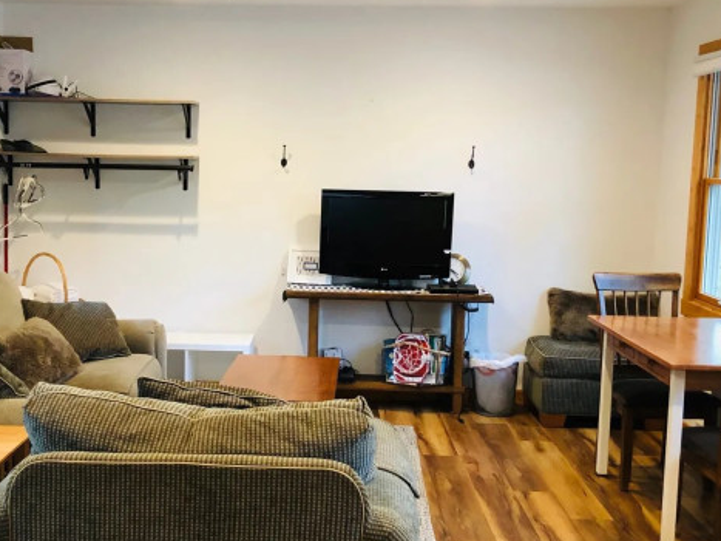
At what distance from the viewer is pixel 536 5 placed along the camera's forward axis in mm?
5766

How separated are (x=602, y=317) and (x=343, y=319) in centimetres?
194

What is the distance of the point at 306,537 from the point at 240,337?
3.99 meters

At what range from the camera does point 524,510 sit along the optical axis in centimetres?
412

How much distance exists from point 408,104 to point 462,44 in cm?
49

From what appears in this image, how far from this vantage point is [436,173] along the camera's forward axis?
5990 millimetres

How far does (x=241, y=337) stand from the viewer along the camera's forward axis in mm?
5822

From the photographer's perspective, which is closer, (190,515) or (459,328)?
(190,515)

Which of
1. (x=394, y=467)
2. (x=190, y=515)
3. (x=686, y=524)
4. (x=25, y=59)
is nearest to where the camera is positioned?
(x=190, y=515)

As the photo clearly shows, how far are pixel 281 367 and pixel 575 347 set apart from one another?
78.5 inches

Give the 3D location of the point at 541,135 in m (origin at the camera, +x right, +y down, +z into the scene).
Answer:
(1.13, -0.85, 5.99)

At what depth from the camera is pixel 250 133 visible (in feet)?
19.4

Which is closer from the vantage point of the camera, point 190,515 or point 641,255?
point 190,515

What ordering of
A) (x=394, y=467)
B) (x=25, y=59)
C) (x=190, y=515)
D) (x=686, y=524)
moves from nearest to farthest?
(x=190, y=515)
(x=394, y=467)
(x=686, y=524)
(x=25, y=59)

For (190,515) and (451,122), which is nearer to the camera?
(190,515)

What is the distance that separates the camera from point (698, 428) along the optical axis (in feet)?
12.8

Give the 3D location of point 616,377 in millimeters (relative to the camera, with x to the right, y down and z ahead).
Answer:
(1291, 545, 4809)

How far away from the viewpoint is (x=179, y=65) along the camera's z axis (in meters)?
5.85

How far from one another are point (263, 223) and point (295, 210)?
0.73ft

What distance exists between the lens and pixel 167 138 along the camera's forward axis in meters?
5.88

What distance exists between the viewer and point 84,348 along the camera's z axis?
15.0 feet

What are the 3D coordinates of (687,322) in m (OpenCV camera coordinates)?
(1.55, 0.25, 4.56)

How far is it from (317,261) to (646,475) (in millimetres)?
2350
